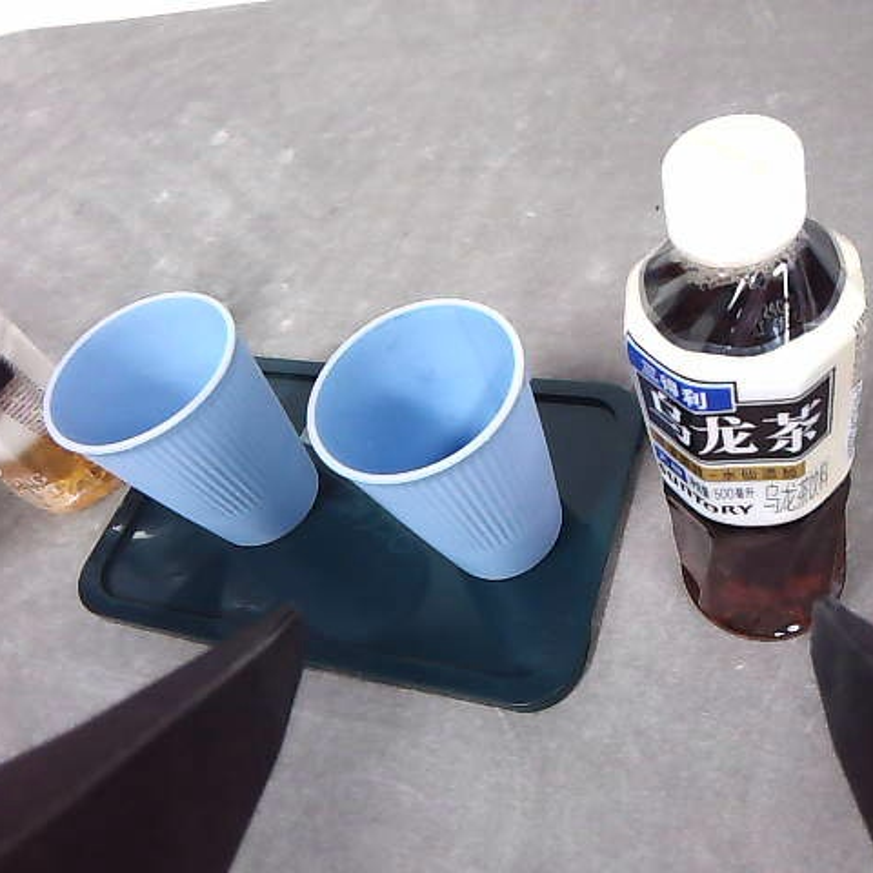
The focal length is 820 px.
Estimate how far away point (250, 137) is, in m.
0.615
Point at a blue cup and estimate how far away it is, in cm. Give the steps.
Location: (160, 395)
Edges: (150, 495), (239, 341)
Span in the image = √((239 − 150)² + (495 − 341)²) = 178 px
True span ≈ 7.5 cm
Distance from the camera = focal length × true span ÷ span in the image = 820 × 7.5 ÷ 178 = 34.6 cm
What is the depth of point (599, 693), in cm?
32.8
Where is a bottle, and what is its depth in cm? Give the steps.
Location: (746, 308)
Edges: (636, 369), (861, 383)
Span in the image = √((861 − 636)² + (383 − 369)²) = 225 px
True span ≈ 5.7 cm
Distance from the camera = focal length × true span ÷ span in the image = 820 × 5.7 ÷ 225 = 20.8 cm
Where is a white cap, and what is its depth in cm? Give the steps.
Location: (733, 171)
Edges: (729, 115), (738, 266)
Span in the image = √((738 − 729)² + (266 − 115)²) = 151 px
True span ≈ 3.5 cm
Distance from the camera = focal length × true span ÷ span in the image = 820 × 3.5 ÷ 151 = 19.0 cm
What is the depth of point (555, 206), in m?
0.496
